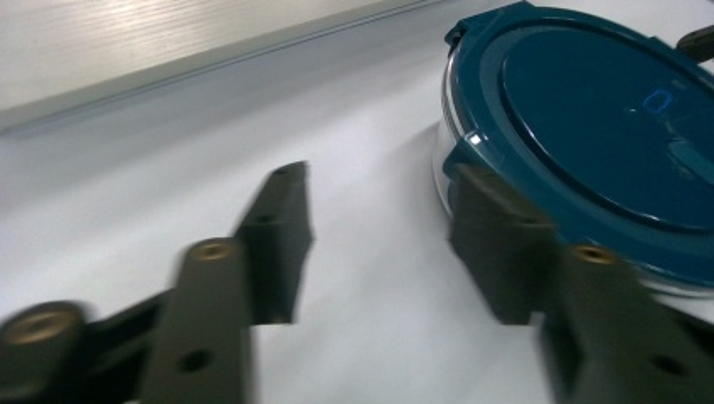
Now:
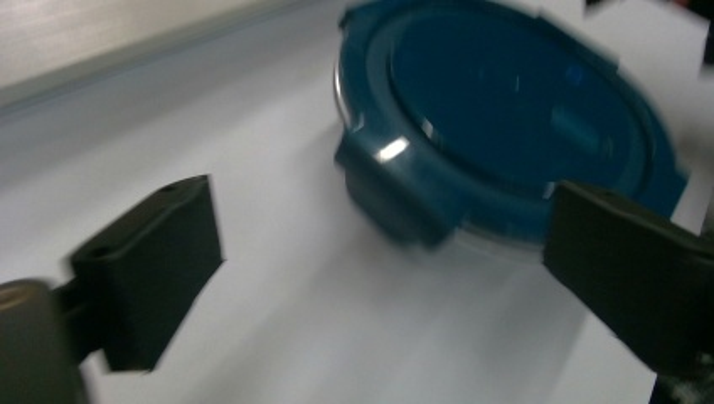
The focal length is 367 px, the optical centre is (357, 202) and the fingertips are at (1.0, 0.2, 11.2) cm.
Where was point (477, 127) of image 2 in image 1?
[588, 144]
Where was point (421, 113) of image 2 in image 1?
[533, 126]
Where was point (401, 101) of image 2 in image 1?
[514, 116]
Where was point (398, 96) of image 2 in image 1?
[511, 111]
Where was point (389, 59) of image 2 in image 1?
[502, 74]
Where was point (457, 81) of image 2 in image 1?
[567, 97]
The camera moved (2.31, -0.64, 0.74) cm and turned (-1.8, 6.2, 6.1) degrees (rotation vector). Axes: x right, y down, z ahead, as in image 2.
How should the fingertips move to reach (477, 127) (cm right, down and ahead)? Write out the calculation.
Match in image 1: (588, 144)
Lens distortion: small
Without the rotation = (588, 144) rotated by (1.8, -6.2, -6.1) degrees = (530, 115)
Shift in x = 530 − 477 = 53 px
Pixels from centre = 530 − 357 = 173 px
Depth = (focal length × move right − pixels from centre × move ahead) / shift = (367 × 2.31 − 173 × 0.74) / 53 = (847.77 − 128.02) / 53 = 719.75 / 53 = 13.6 cm
Right of the camera = (x − centre x) × depth / focal length = (477 − 357) × 13.6 / 367 = 4.4 cm
Down from the camera = (y − centre y) × depth / focal length = (127 − 202) × 13.6 / 367 = -2.8 cm
Offset = (right, down, depth) − fingertips = (4.4, -2.8, 13.6) − (1.0, 0.2, 11.2) = (3.4, -3.0, 2.4) cm
Would closing now pinch that exact spot? no
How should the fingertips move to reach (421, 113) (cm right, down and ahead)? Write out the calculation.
Match in image 1: (533, 126)
Lens distortion: small
Without the rotation = (533, 126) rotated by (1.8, -6.2, -6.1) degrees = (478, 102)
Shift in x = 478 − 421 = 57 px
Pixels from centre = 478 − 357 = 121 px
Depth = (focal length × move right − pixels from centre × move ahead) / shift = (367 × 2.31 − 121 × 0.74) / 57 = (847.77 − 89.54) / 57 = 758.23 / 57 = 13.3 cm
Right of the camera = (x − centre x) × depth / focal length = (421 − 357) × 13.3 / 367 = 2.3 cm
Down from the camera = (y − centre y) × depth / focal length = (113 − 202) × 13.3 / 367 = -3.2 cm
Offset = (right, down, depth) − fingertips = (2.3, -3.2, 13.3) − (1.0, 0.2, 11.2) = (1.3, -3.4, 2.1) cm
Would closing now pinch that exact spot? no
